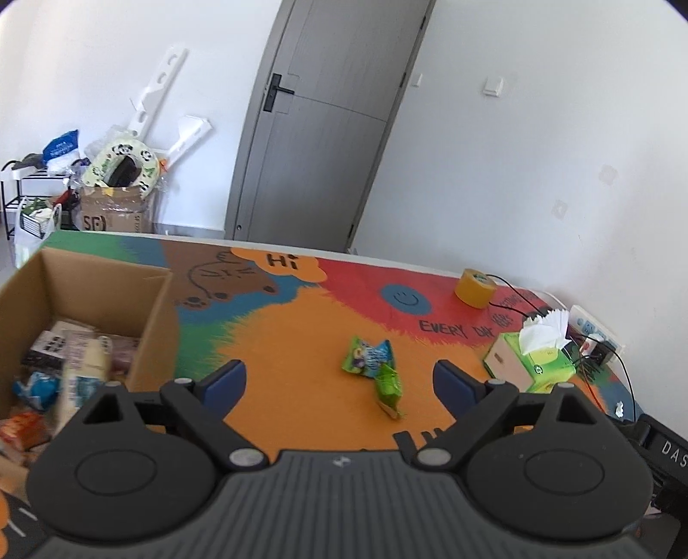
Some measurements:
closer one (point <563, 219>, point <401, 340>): point <401, 340>
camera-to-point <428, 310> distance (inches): 20.9
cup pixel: not in frame
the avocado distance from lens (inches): not visible
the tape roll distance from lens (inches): 23.1
